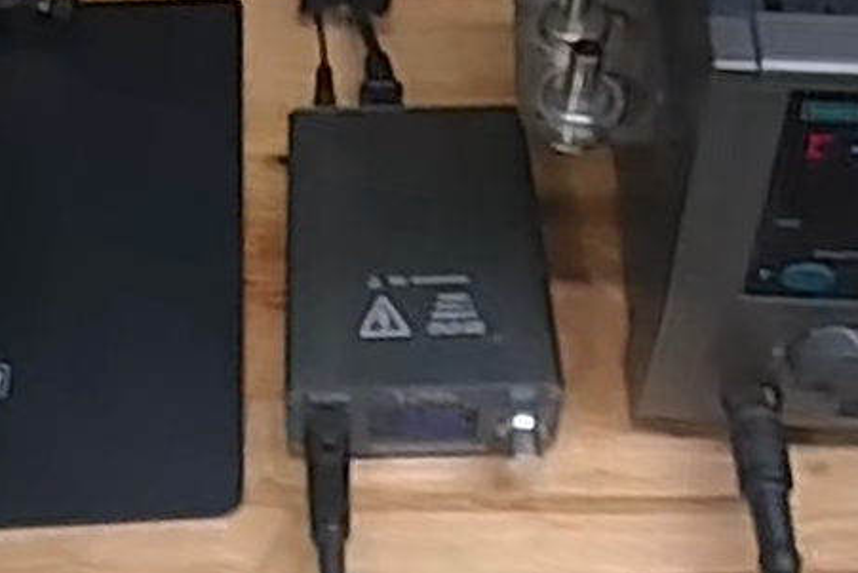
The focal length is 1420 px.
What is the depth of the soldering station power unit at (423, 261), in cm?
49.5
